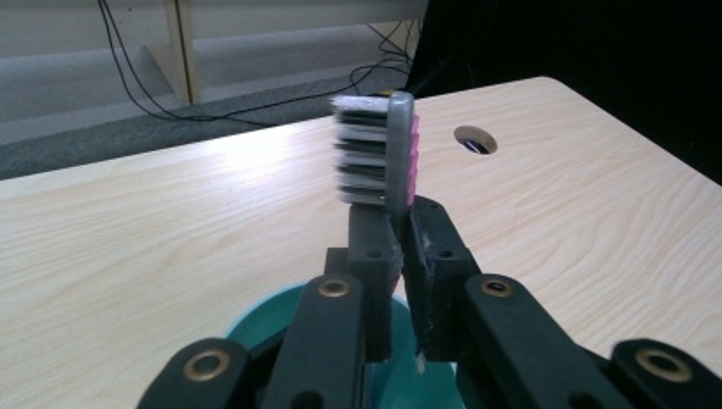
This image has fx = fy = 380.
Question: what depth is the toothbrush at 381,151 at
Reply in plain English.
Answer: The distance between the camera and the toothbrush at 381,151 comes out to 9.6 cm.

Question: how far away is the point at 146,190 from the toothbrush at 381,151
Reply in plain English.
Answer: The vector from the toothbrush at 381,151 to the point at 146,190 has a length of 25.2 cm.

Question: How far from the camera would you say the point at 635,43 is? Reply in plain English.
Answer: Judging by eye, the point at 635,43 is 93.3 cm from the camera.

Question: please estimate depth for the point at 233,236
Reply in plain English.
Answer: The camera sees the point at 233,236 at a depth of 27.2 cm.

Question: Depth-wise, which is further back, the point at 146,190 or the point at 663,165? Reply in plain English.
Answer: In this photo, of the point at 146,190 and the point at 663,165, the more distant one is the point at 663,165.

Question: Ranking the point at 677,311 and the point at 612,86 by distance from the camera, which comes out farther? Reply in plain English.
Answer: Measured from the camera, the farther of the point at 677,311 and the point at 612,86 is the point at 612,86.

